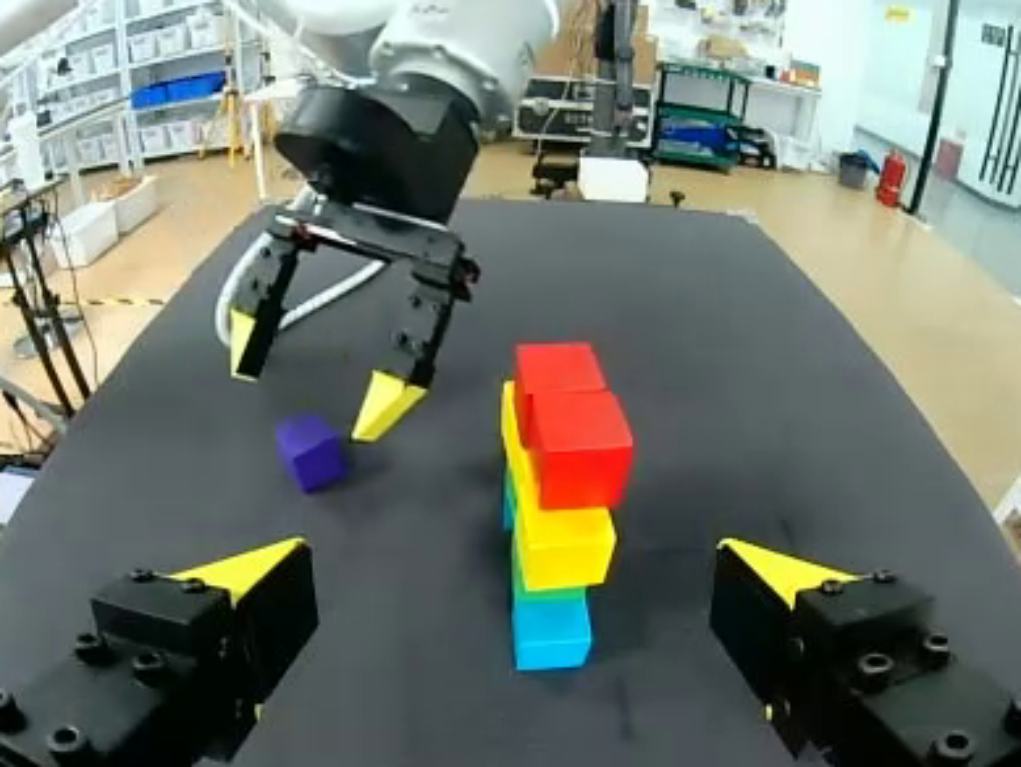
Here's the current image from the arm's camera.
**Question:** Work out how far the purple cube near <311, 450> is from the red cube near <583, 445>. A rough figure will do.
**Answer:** roughly 18 centimeters

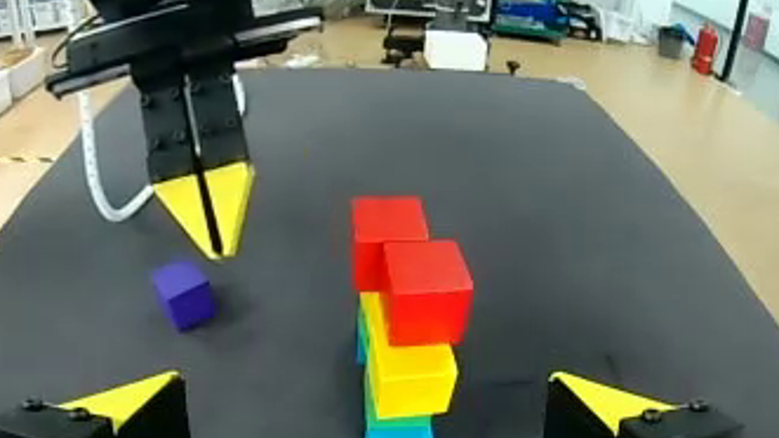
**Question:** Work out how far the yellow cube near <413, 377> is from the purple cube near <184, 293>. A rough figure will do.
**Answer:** roughly 17 centimeters

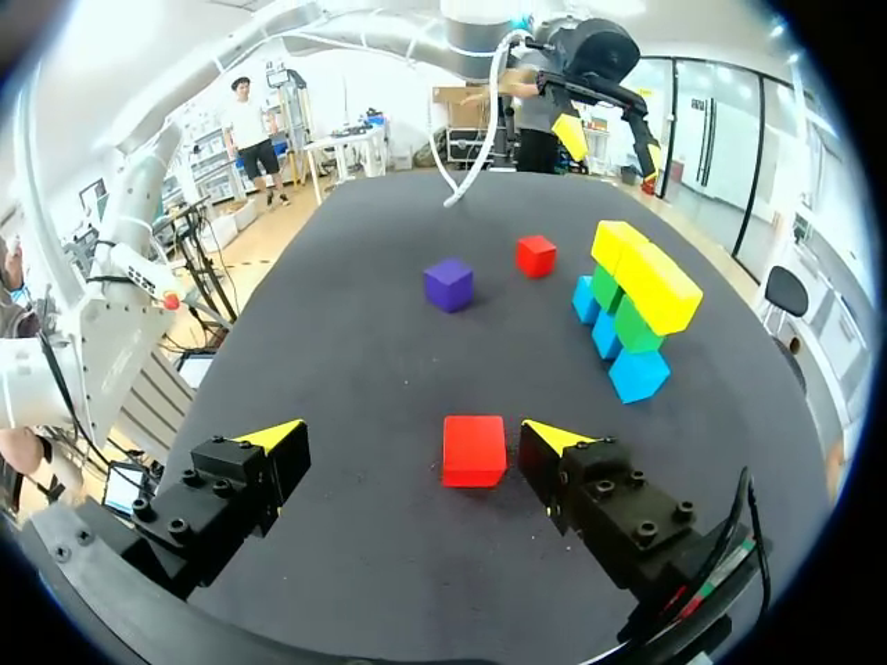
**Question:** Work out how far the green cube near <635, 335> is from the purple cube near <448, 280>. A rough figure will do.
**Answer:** roughly 15 centimeters

